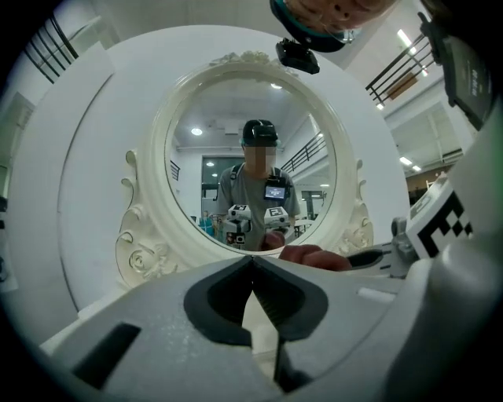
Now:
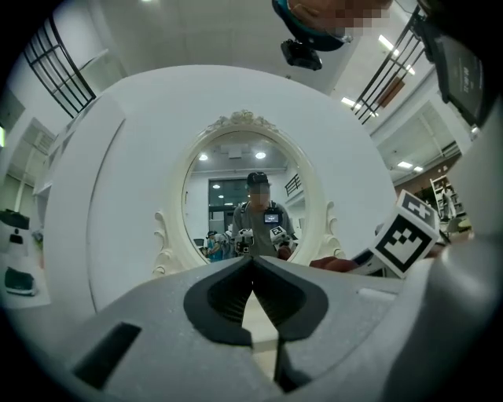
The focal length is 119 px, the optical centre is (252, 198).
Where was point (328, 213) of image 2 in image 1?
[358, 175]
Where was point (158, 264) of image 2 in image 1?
[124, 229]
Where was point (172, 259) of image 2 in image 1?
[142, 221]
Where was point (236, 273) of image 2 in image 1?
on the gripper
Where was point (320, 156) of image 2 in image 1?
[342, 115]
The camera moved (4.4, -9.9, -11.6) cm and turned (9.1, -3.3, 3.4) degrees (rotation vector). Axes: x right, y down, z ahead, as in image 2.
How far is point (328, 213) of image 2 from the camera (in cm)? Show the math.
Match in image 1: (358, 175)
Lens distortion: too large to triangulate
Depth ≈ 37.8 cm
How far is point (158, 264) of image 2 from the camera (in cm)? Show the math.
Match in image 1: (124, 229)
Lens distortion: too large to triangulate
Depth ≈ 28.6 cm
